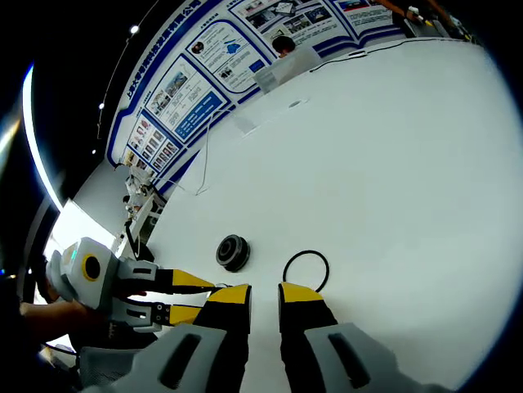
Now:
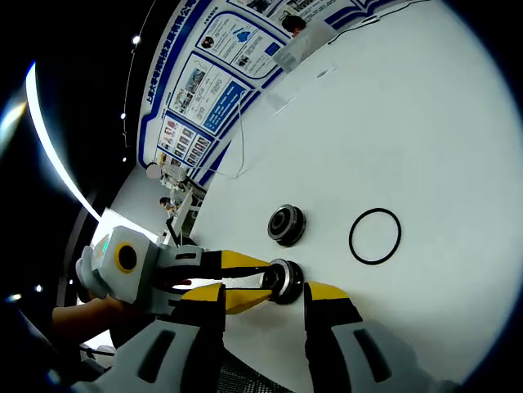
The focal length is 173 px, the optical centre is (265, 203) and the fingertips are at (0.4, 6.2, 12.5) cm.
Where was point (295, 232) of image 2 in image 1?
[239, 261]
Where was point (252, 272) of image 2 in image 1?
[199, 290]
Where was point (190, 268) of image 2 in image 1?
[146, 282]
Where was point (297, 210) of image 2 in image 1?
[242, 241]
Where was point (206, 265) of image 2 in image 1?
[159, 281]
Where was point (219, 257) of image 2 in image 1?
[171, 275]
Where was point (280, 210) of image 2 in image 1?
[228, 239]
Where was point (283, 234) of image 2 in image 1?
[229, 261]
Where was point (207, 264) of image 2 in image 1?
[160, 280]
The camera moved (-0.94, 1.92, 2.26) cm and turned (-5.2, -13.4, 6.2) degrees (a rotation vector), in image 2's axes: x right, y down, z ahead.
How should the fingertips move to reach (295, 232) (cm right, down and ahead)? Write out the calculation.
Match in image 1: (239, 261)
Lens distortion: too large to triangulate
Estimated depth: about 17.2 cm
Right of the camera: about 3.1 cm
Down from the camera: about 3.0 cm
Offset = (right, down, depth) - fingertips = (3.1, 3.0, 17.2) - (0.4, 6.2, 12.5) = (2.7, -3.2, 4.7) cm
Between the fingers? no
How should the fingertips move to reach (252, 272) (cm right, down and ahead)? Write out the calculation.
Match in image 1: (199, 290)
Lens distortion: too large to triangulate
Estimated depth: about 15.5 cm
Right of the camera: about -1.2 cm
Down from the camera: about 6.6 cm
Offset = (right, down, depth) - fingertips = (-1.2, 6.6, 15.5) - (0.4, 6.2, 12.5) = (-1.6, 0.4, 3.0) cm
Between the fingers? no
